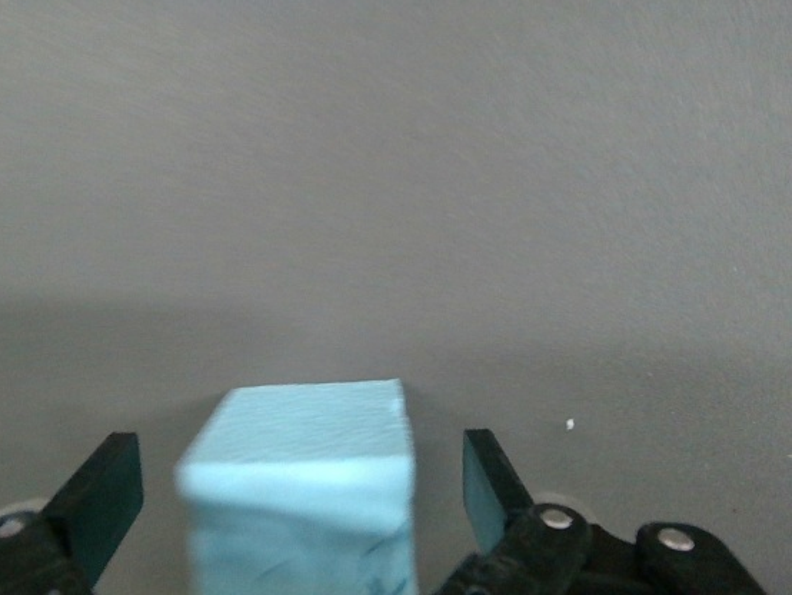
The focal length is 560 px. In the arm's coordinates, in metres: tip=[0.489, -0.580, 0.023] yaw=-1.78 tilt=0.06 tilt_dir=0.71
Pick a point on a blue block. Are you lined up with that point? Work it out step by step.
Blue block: at (300, 517)
Going straight down, the gripper lands at: (304, 467)
Gap right in the picture ≈ 0.003 m
Gap up in the picture ≈ 0.000 m
Picture right, in the arm's axes = (cos(yaw), sin(yaw)) = (cos(-1.78), sin(-1.78)) = (-0.208, -0.978)
Picture up, in the arm's axes = (-sin(yaw), cos(yaw)) = (0.978, -0.208)
Move = gap right * picture right + gap up * picture up = 0.003 * (-0.208, -0.978) + 0.000 * (0.978, -0.208) = (-0.001, -0.003) m
New position = tip + move = (0.489, -0.580) + (-0.001, -0.003) = (0.488, -0.583) m
Length of the move = sqrt((-0.001)^2 + (-0.003)^2) = 0.003 m
Lined up (within 0.02 m)? 0.003 < 0.02, so yes
